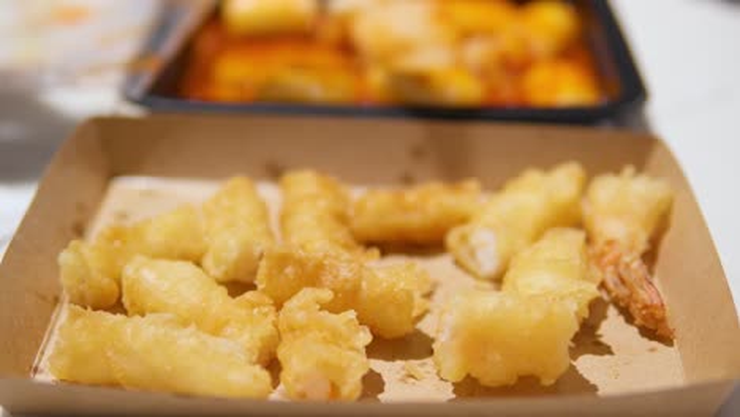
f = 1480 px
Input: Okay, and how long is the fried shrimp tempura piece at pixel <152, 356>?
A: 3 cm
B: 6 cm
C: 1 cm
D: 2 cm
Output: B
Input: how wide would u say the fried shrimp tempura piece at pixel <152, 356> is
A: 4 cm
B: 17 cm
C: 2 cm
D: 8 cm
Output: C
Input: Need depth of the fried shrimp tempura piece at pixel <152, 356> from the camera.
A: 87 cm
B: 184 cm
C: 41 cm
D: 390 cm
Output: C
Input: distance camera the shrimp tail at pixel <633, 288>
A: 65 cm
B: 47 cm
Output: B
